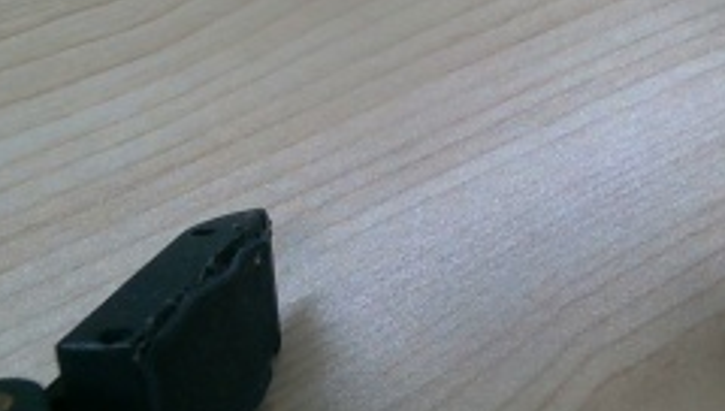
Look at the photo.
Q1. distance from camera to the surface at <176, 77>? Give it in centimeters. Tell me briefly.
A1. About 13.7 cm.

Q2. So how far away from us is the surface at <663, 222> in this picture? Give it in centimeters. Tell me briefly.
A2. I'd say 10.7 cm.

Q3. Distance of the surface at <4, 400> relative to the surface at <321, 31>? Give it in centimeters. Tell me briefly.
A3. 9.3 cm

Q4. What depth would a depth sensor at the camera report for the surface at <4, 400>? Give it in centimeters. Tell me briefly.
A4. 6.7 cm or so.

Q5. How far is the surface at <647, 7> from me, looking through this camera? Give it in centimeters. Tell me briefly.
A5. 13.1 cm from the camera.

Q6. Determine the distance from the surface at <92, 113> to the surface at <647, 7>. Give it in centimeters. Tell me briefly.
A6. It's about 11.4 cm.

